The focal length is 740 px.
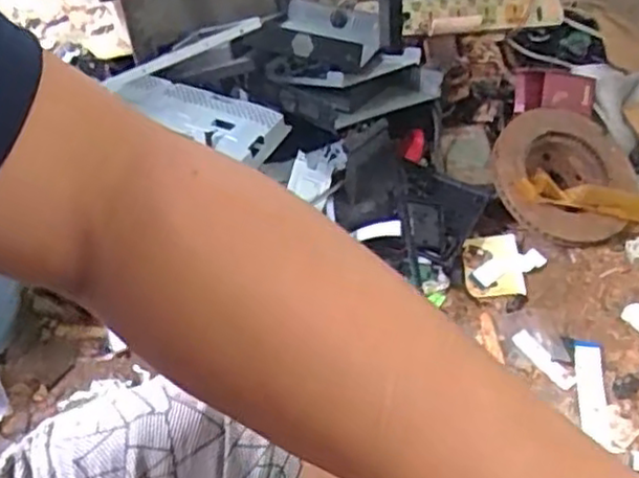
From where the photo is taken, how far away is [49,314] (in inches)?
45.56

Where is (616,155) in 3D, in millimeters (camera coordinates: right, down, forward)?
(520, -147, 1277)

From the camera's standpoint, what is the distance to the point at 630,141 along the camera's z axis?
1292mm

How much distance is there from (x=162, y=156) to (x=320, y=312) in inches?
2.91

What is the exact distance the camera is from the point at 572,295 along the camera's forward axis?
3.715ft

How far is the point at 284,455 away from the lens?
0.42 meters

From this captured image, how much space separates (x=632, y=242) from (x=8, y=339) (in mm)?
999

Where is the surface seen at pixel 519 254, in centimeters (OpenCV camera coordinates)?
(31.8, 2.5, 116.6)

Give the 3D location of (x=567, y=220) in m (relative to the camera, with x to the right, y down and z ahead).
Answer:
(0.393, -0.030, 1.161)

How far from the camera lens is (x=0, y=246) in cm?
23.8

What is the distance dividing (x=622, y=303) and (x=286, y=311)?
39.41 inches

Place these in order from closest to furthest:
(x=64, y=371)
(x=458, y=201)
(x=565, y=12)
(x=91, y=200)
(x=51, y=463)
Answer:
(x=91, y=200) → (x=51, y=463) → (x=64, y=371) → (x=458, y=201) → (x=565, y=12)

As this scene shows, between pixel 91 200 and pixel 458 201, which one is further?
pixel 458 201

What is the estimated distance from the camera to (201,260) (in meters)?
0.24

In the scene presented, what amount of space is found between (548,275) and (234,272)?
993 mm

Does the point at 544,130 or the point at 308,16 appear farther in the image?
the point at 308,16

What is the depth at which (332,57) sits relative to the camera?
1237 millimetres

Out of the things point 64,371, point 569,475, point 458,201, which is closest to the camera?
point 569,475

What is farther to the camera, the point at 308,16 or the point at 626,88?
the point at 308,16

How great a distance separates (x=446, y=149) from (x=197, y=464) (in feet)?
3.23

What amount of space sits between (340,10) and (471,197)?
54.5cm

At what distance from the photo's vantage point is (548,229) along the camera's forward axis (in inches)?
45.71

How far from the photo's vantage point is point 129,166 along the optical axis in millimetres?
239
